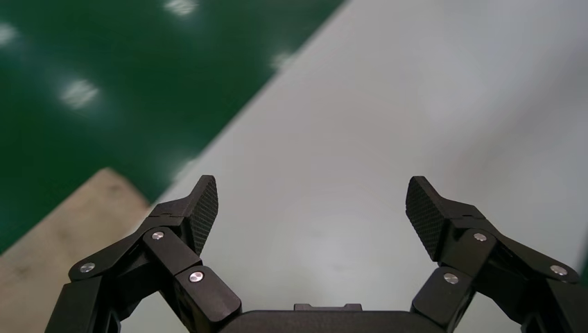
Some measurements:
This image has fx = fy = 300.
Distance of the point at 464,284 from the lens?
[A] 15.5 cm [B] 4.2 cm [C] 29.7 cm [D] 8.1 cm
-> D
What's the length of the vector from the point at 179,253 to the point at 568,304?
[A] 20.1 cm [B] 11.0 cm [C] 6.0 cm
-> B
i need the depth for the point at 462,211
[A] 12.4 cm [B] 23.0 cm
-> A
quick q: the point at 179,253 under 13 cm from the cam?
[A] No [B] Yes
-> B
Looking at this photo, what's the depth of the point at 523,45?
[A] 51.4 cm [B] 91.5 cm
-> A
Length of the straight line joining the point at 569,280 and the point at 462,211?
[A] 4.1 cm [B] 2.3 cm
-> A
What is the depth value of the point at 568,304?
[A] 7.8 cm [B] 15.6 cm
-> A
